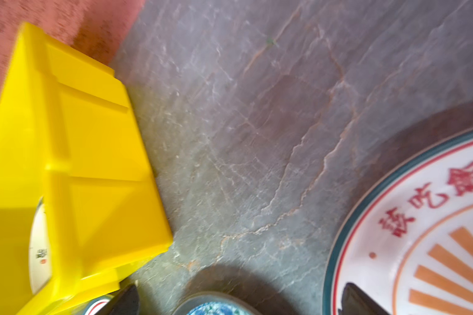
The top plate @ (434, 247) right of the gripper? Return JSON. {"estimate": true}
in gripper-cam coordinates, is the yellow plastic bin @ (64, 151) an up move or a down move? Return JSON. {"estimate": "up"}
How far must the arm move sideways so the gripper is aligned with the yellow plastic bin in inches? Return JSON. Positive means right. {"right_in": -4.8}
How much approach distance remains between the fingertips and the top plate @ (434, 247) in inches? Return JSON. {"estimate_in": 0.6}
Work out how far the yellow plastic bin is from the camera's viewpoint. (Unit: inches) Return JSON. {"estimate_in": 5.9}
